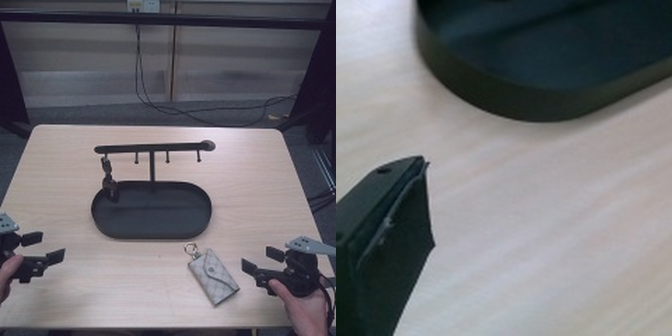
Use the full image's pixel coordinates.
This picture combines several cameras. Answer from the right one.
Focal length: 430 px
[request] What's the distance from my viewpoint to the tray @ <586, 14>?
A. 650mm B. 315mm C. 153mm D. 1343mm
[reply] B
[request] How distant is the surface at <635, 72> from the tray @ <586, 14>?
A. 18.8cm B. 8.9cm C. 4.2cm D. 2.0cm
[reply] B
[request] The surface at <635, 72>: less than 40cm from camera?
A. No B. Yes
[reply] B
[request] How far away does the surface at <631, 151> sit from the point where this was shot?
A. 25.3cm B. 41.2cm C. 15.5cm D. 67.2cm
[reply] A
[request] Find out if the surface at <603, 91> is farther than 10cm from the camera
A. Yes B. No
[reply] A
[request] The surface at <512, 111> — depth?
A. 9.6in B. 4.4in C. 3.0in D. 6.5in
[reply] A
